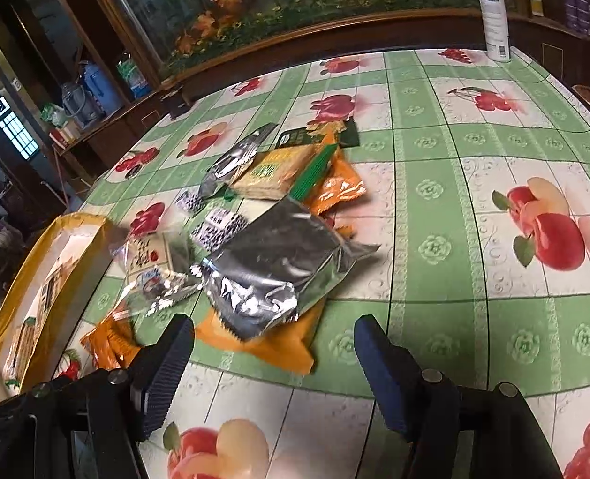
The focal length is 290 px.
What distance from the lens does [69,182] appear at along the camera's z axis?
185.7cm

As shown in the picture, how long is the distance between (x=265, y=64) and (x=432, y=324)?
124.7 centimetres

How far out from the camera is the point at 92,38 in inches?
38.66

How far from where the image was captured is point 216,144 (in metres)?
0.39

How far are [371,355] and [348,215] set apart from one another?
5.61 inches

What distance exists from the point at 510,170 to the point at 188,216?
0.31 meters

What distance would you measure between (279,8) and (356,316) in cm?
128.8

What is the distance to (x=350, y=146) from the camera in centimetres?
27.3

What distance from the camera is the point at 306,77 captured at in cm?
45.5

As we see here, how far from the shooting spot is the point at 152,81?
1.20m

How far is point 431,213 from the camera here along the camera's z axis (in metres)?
0.19

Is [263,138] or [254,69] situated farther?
[254,69]

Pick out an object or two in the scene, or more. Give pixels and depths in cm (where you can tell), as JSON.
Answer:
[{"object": "orange packet", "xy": [274, 342], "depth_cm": 15.2}, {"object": "silver foil bag", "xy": [278, 267], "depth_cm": 15.1}, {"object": "white spray bottle", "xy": [496, 14]}, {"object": "green checked fruit-print cloth", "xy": [476, 249], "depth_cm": 16.3}]

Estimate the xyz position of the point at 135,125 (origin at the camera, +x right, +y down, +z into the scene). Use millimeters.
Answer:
(-841, -616, 1288)

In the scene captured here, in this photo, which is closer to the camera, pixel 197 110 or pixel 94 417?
pixel 94 417

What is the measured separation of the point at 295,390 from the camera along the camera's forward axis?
146mm

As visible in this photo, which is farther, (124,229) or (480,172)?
(124,229)

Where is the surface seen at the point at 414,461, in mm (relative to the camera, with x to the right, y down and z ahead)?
(25, 44, 42)
